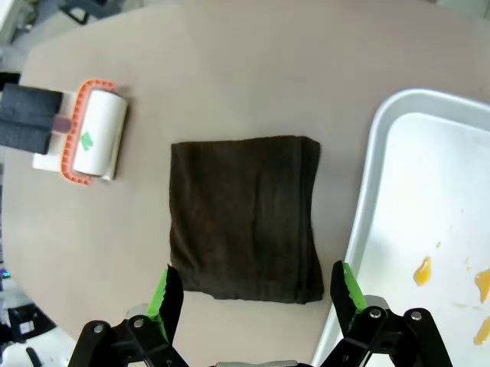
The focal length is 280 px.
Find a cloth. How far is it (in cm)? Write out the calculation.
Pixel: (241, 218)
Endpoints: (243, 140), (247, 300)
Size in pixels = sqrt((247 - 243)^2 + (300 - 140)^2) = 160 px
Physical size ≈ 16.2 cm
Distance from the camera = focal length * physical size / size in pixels = 280 * 16.2 / 160 = 28.4 cm
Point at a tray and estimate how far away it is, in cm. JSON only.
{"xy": [429, 191], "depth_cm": 21.5}
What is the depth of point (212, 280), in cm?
27.8
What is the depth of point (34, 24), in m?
1.993
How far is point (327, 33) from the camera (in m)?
0.248
